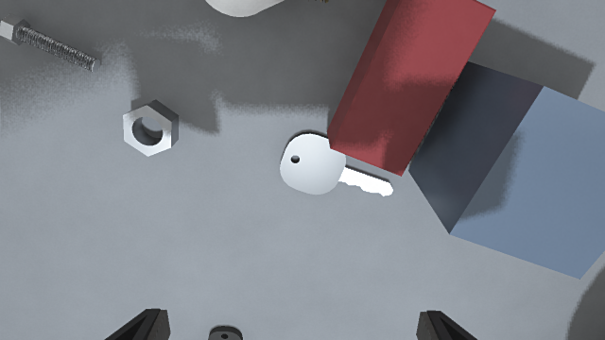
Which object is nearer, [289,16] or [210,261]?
[289,16]

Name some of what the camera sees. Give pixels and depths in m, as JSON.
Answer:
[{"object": "cube", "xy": [517, 170], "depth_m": 0.113}, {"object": "key", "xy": [322, 167], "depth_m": 0.166}, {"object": "nut", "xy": [142, 137], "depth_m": 0.157}, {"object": "block", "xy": [405, 78], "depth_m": 0.130}, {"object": "bolt", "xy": [24, 32], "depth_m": 0.139}]

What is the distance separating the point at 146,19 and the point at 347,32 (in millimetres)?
78

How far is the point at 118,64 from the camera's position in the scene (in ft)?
0.495

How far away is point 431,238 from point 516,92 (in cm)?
9.2

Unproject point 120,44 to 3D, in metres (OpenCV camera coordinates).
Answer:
(-0.072, -0.050, 0.148)

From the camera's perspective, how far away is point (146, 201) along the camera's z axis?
0.578 ft

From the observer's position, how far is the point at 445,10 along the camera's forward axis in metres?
0.121

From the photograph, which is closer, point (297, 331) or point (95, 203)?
point (95, 203)

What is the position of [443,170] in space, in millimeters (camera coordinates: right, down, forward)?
(53, 0, 139)

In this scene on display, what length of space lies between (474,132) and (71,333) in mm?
233

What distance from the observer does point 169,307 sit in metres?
0.202

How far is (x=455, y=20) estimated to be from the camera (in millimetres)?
123

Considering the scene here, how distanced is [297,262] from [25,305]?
0.494 feet

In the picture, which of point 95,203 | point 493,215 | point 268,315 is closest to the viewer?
point 493,215

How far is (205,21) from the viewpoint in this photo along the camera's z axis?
14.4 centimetres

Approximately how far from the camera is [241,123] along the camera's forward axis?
16.1 centimetres

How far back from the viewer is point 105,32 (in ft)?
0.479
